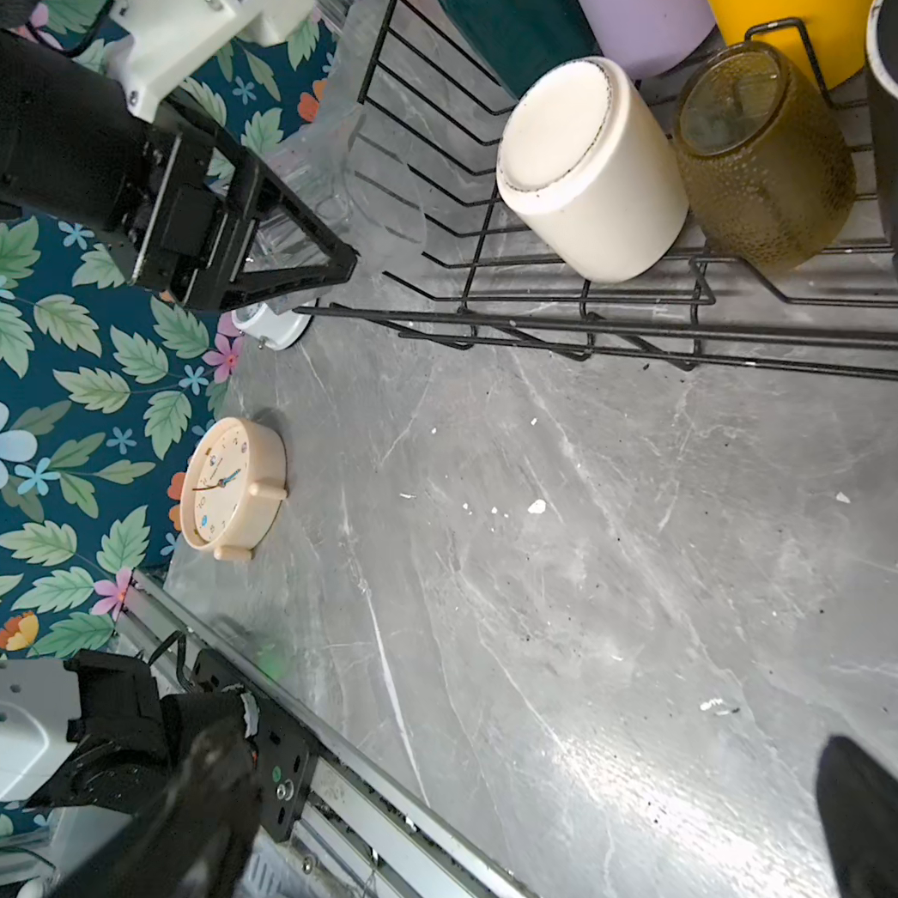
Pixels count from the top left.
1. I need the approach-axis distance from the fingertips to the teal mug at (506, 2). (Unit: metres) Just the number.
0.383
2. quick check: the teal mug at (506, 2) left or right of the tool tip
left
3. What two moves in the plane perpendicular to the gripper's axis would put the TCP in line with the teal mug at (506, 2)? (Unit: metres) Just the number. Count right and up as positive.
(-0.011, 0.153)
